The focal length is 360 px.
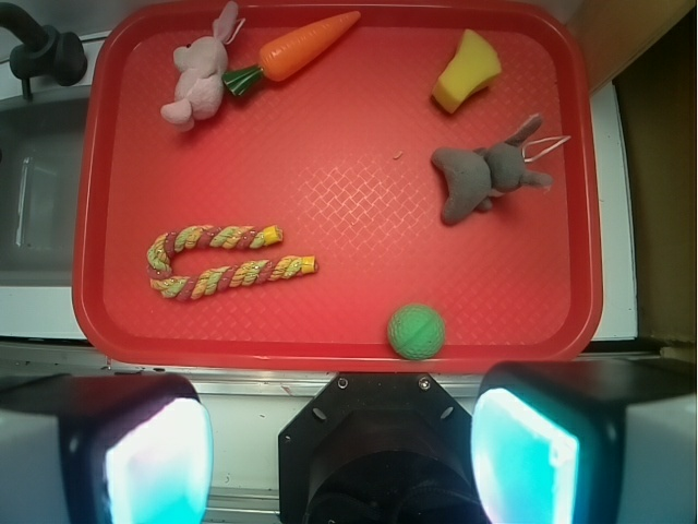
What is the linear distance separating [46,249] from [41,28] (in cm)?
18.1

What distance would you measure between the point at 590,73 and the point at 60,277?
0.460 m

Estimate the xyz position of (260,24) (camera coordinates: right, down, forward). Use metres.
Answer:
(-0.060, -0.205, 0.294)

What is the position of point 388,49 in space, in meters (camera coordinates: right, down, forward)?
(0.047, -0.180, 0.290)

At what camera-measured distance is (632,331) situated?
271 mm

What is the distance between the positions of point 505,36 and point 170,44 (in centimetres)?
28.6

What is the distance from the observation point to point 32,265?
11.16 inches

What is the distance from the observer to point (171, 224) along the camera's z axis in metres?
0.281

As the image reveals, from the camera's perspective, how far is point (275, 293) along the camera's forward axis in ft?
0.901

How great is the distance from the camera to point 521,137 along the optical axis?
0.244 metres

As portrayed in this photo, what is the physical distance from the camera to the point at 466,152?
25.9 centimetres

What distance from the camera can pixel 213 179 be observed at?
0.283 metres

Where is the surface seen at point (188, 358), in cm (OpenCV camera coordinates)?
(-10.5, 6.7, 26.1)

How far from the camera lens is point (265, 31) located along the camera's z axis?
0.968ft

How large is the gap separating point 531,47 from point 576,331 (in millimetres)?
237

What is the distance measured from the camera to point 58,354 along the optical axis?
0.278 metres

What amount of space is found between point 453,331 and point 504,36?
251 millimetres

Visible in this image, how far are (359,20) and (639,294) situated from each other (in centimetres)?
32.1
